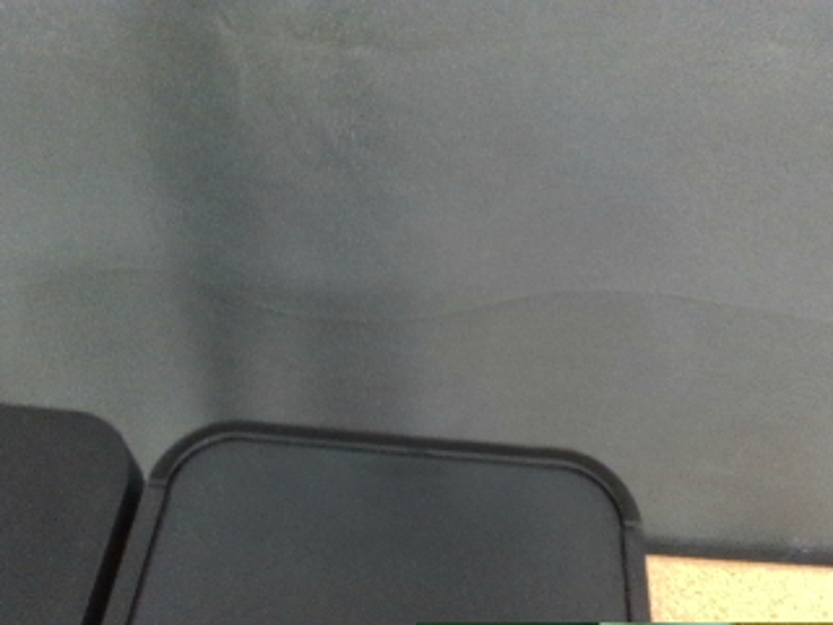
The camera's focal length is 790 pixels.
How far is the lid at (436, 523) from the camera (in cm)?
18.5
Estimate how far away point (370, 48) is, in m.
0.272
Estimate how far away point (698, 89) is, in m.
0.304
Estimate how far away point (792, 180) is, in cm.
33.2
